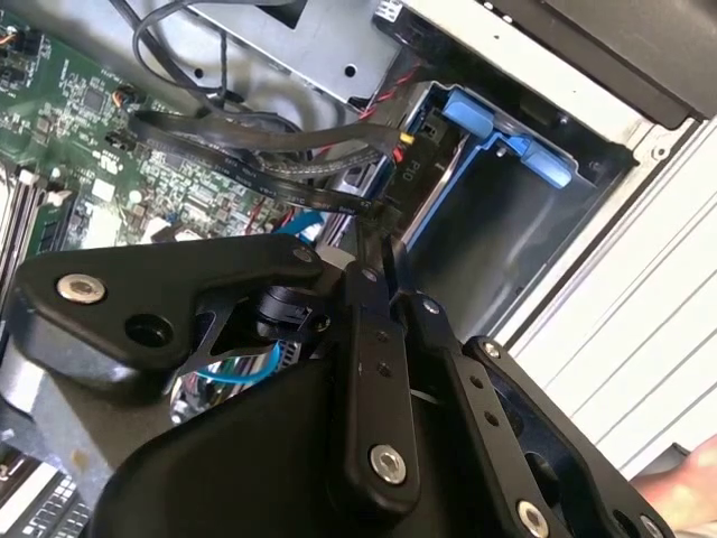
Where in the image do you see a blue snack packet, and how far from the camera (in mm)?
not in view
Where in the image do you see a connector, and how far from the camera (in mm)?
x=406, y=157, 151 mm
